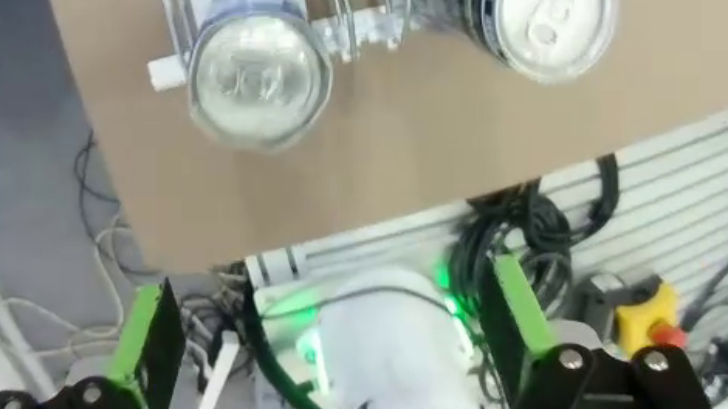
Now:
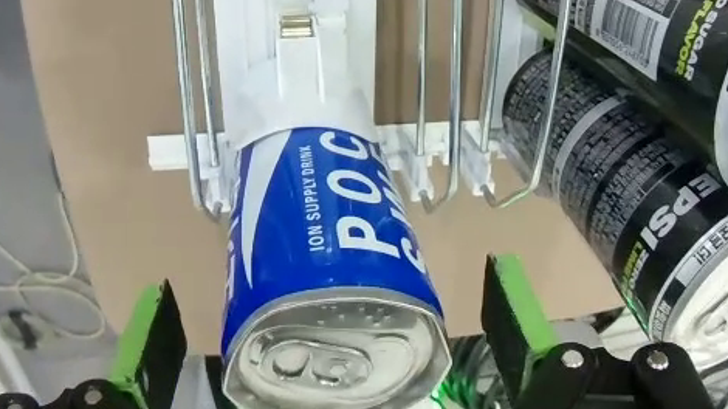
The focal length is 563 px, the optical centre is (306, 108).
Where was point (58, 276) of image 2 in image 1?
[107, 329]
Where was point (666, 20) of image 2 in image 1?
out of view
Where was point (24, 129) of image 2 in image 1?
[51, 191]
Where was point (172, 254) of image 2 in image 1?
[181, 162]
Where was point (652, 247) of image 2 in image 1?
out of view
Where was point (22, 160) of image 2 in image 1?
[54, 221]
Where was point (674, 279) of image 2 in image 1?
out of view
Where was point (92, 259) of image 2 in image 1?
[119, 181]
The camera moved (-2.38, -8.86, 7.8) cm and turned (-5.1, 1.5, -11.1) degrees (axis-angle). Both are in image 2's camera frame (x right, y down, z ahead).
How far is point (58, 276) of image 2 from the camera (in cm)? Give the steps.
Match in image 1: (107, 329)
Lens distortion: too large to triangulate
Depth by eye ≈ 139.3 cm
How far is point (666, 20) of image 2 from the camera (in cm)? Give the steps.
Match in image 1: out of view, so can't triangulate
Depth by eye ≈ 11.8 cm
